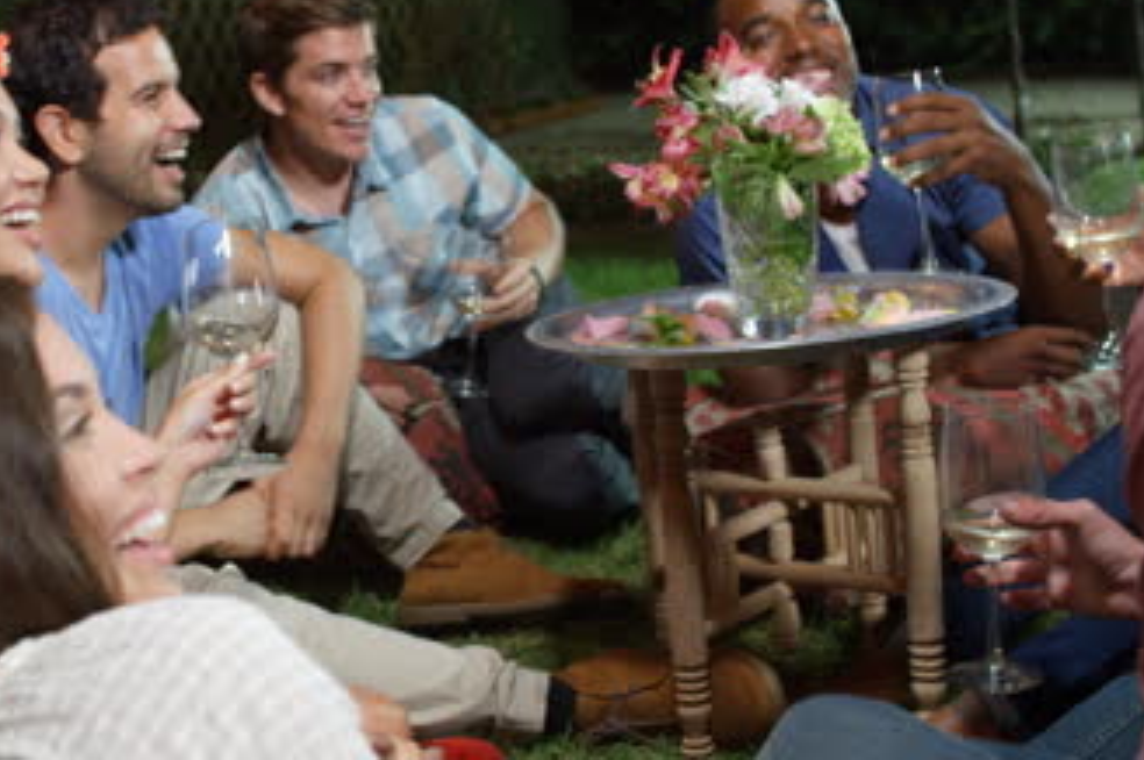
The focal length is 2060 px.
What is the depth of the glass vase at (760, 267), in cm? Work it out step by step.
Edge pixels: (763, 173), (784, 339)
Real size: about 28.2 cm
Apparent size = sqrt((784 - 763)^2 + (339 - 173)^2) = 167 px
Distance = focal length * real size / apparent size = 2060 * 28.2 / 167 = 347.9 cm
